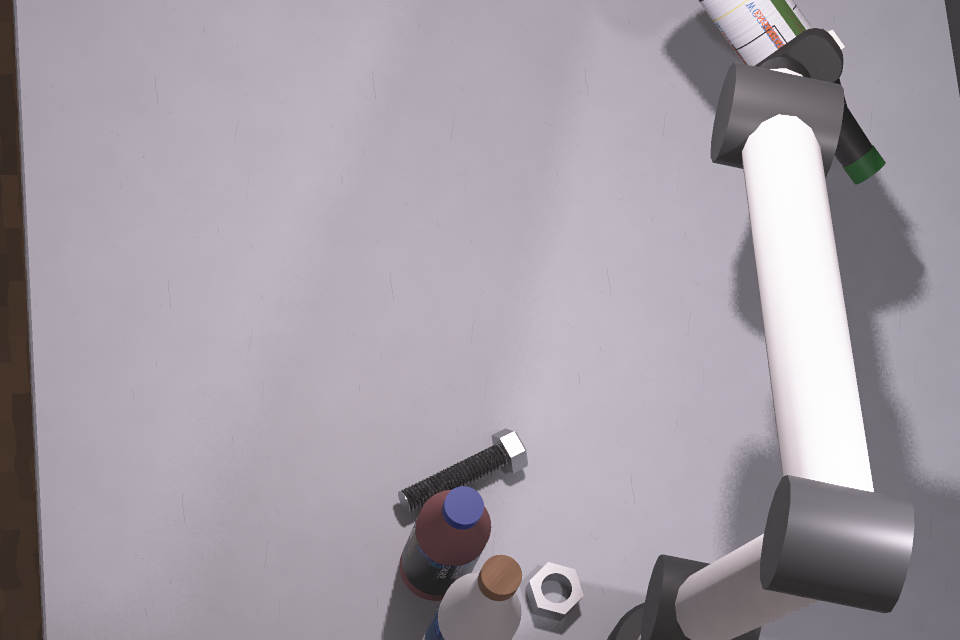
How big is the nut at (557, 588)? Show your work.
Real size ≈ 4.8 cm
Endpoints: (533, 613), (575, 570)
Size in the image = √((575 − 533)² + (613 − 570)²) = 60 px
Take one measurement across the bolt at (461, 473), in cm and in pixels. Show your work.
Real size ≈ 10.9 cm
Endpoints: (401, 504), (522, 444)
Size in the image = √((522 − 401)² + (504 − 444)²) = 135 px
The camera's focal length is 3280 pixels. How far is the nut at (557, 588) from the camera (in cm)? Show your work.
Depth = focal length × real size ÷ size in the image = 3280 × 4.8 ÷ 60 = 262.4 cm
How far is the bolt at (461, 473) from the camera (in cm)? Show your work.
Depth = focal length × real size ÷ size in the image = 3280 × 10.9 ÷ 135 = 264.8 cm
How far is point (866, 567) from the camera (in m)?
1.99
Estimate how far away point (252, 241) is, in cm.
267.9
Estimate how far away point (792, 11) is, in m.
2.57
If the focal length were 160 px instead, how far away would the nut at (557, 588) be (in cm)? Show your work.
Depth = focal length × real size ÷ size in the image = 160 × 4.8 ÷ 60 = 12.8 cm
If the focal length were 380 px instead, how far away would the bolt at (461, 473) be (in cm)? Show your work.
Depth = focal length × real size ÷ size in the image = 380 × 10.9 ÷ 135 = 30.7 cm
